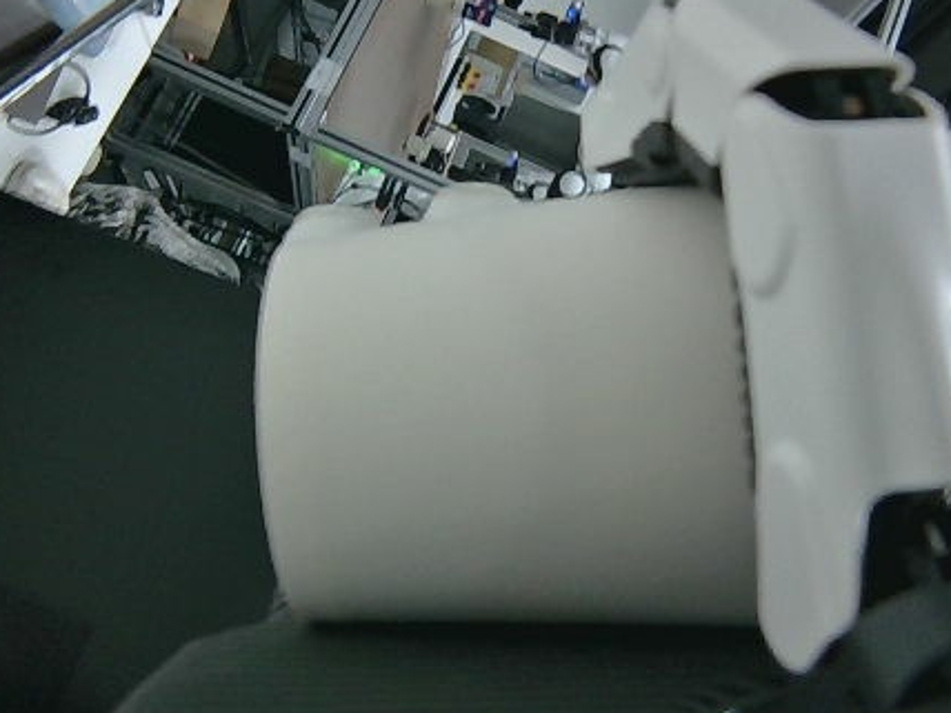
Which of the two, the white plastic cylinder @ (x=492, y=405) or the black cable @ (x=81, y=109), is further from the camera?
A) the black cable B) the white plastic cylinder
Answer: A
